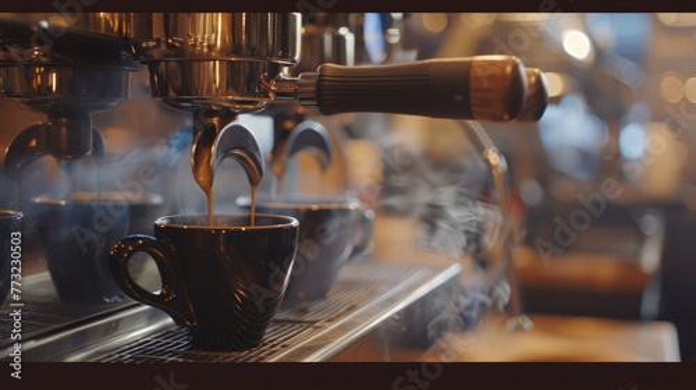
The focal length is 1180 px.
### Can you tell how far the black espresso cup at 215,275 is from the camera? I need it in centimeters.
54 centimeters.

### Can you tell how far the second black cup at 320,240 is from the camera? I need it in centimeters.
67 centimeters.

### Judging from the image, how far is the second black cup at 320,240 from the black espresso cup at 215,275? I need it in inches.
5 inches.

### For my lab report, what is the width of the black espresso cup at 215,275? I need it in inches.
3 inches.

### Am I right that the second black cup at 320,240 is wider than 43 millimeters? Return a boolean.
True

